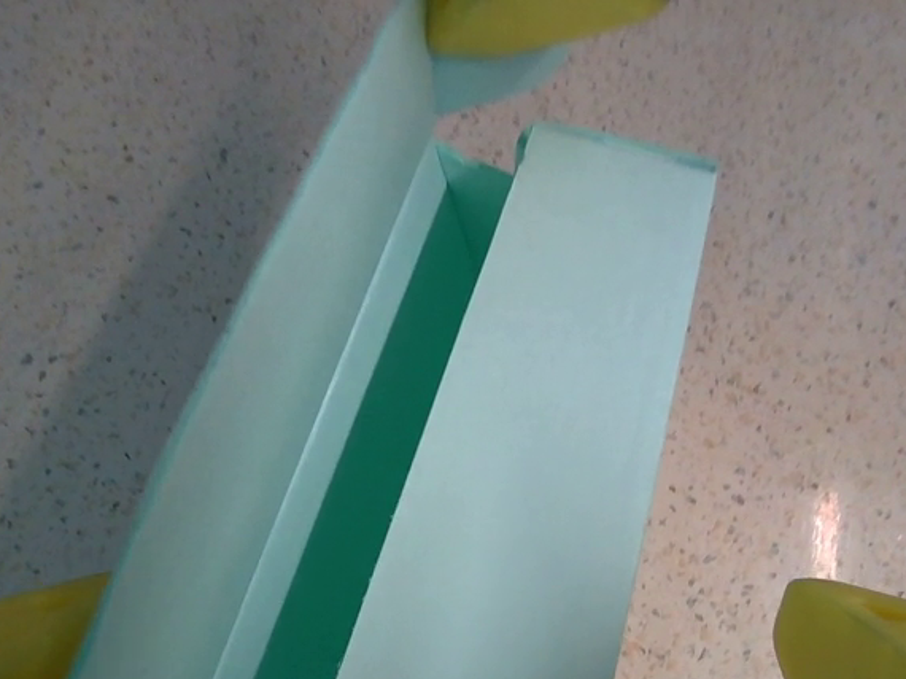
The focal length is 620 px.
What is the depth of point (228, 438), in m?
0.09
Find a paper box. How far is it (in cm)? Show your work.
Position in the image: (379, 563)
Endpoints: (207, 369), (639, 543)
Apparent size = √((639 − 207)² + (543 − 369)²) = 466 px
True size ≈ 6.9 cm
Distance = focal length × true size / apparent size = 620 × 6.9 / 466 = 9.2 cm
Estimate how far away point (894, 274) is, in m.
0.24
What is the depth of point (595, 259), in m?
0.12
